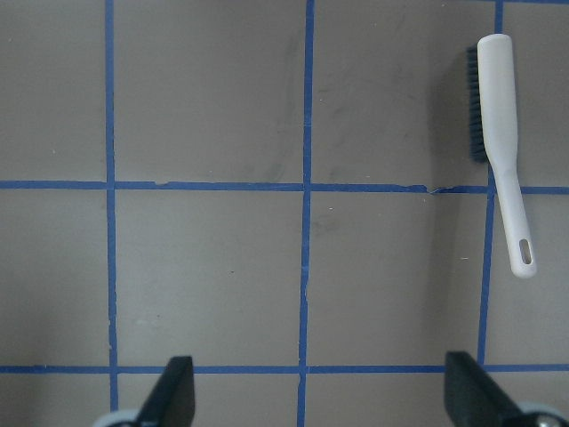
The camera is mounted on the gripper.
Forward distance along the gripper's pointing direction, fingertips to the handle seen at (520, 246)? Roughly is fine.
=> 0.30 m
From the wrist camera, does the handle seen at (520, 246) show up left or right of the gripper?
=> right
